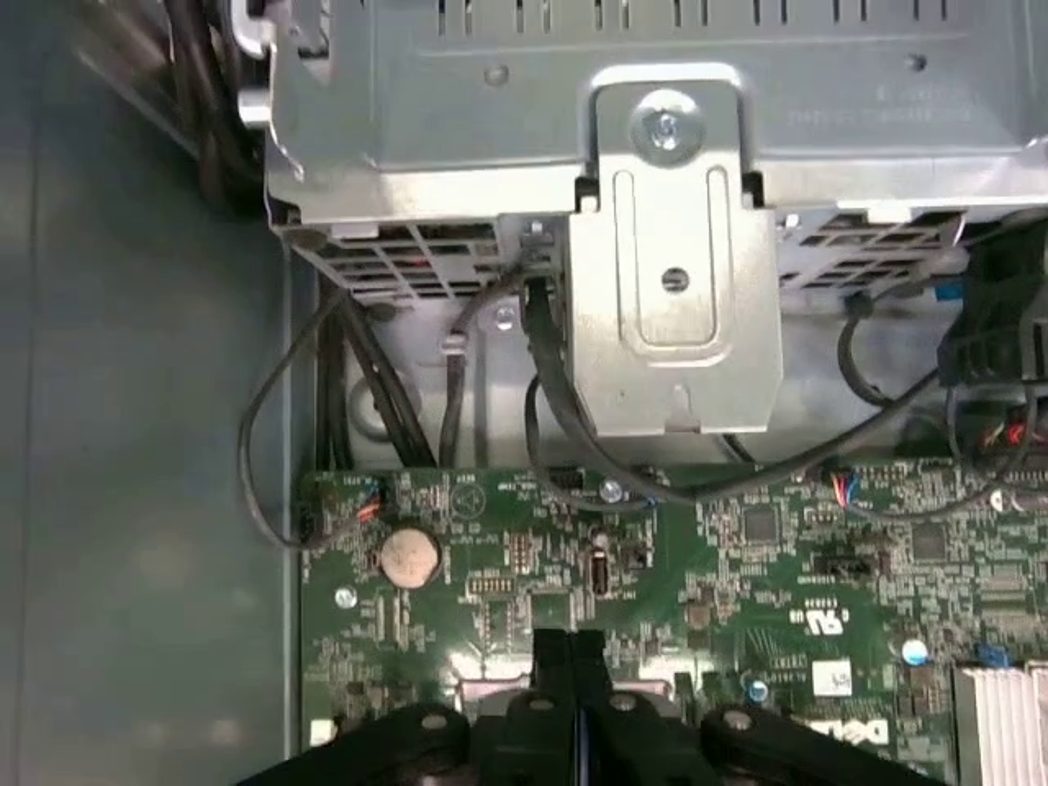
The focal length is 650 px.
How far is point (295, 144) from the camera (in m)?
0.157
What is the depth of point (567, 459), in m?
0.239
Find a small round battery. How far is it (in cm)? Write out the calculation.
Pixel: (411, 559)
Edges: (387, 579), (430, 536)
Size in pixels = sqrt((430 - 387)**2 + (579 - 536)**2) = 61 px
Physical size ~ 2.1 cm
Distance from the camera = focal length * physical size / size in pixels = 650 * 2.1 / 61 = 22.4 cm
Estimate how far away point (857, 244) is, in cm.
18.5
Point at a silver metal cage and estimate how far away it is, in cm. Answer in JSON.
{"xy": [672, 246], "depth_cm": 15.1}
